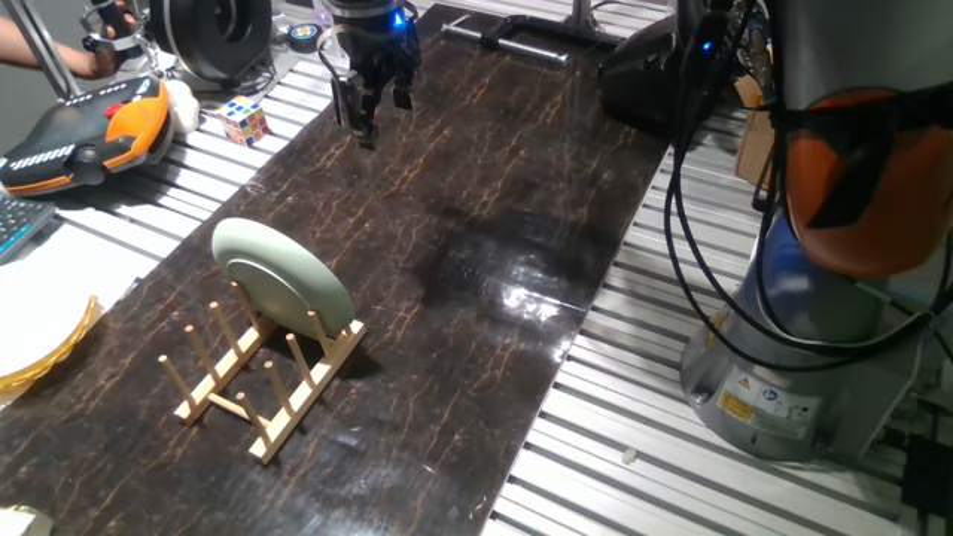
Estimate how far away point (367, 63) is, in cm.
72.9
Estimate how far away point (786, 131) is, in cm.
51.0
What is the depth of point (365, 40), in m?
0.706
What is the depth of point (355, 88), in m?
0.721
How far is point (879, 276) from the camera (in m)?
0.492
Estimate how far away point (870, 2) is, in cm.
43.0
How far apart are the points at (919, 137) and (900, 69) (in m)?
0.047
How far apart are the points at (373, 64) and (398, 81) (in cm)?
9.1
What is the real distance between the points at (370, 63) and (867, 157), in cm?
48.7
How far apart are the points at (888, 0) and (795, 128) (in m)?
0.100
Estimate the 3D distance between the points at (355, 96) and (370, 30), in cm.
6.9
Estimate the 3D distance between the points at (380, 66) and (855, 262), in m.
0.503
